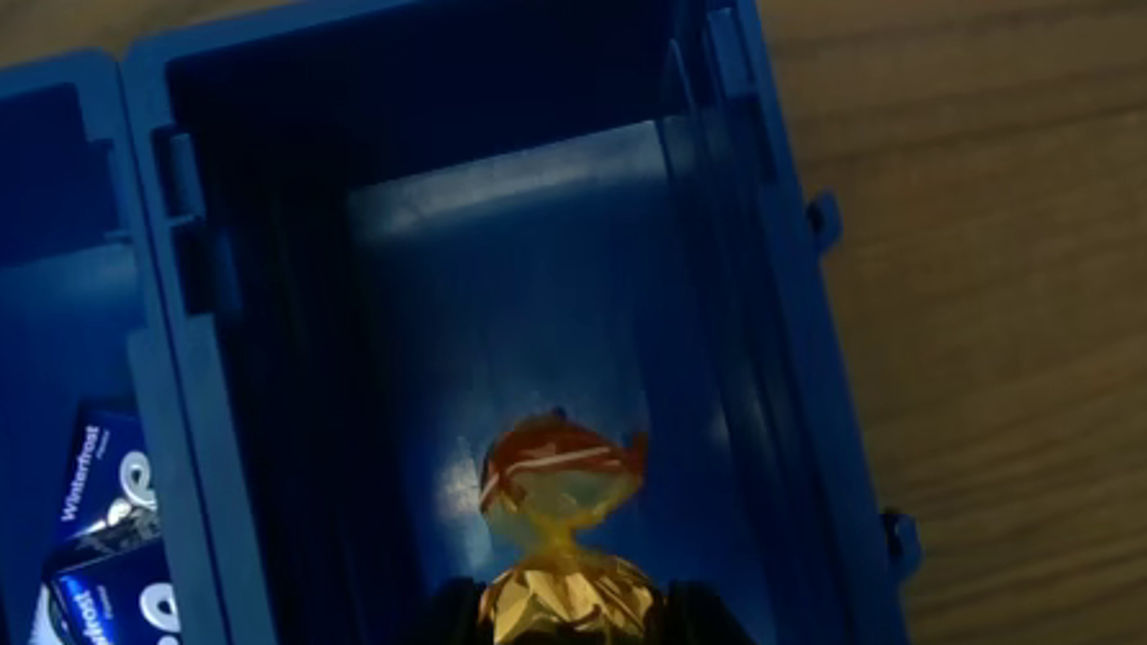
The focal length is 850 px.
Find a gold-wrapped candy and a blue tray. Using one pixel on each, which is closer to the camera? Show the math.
Gold-wrapped candy: pixel (572, 605), depth ≈ 8.5 cm
Blue tray: pixel (451, 224), depth ≈ 21.1 cm
Compare the depths: 8.5 < 21.1
Closer to the camera: gold-wrapped candy
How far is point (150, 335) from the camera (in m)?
0.133
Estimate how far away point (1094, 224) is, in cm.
21.5
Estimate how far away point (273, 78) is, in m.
0.151
